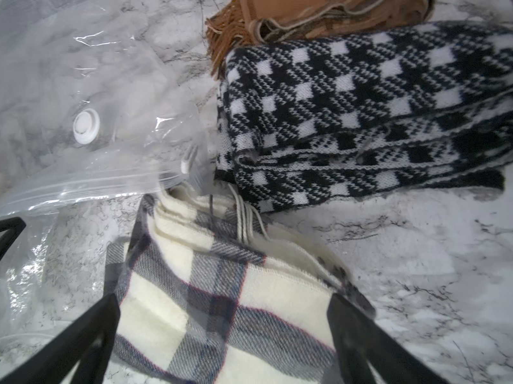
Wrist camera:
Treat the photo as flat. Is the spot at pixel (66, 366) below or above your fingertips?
In the photo, the spot at pixel (66, 366) is below the fingertips.
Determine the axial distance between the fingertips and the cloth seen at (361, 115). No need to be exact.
About 16 centimetres along the axis.
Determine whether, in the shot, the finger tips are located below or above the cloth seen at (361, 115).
In the shot, the finger tips are below the cloth seen at (361, 115).
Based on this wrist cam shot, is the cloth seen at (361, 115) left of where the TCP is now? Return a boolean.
False
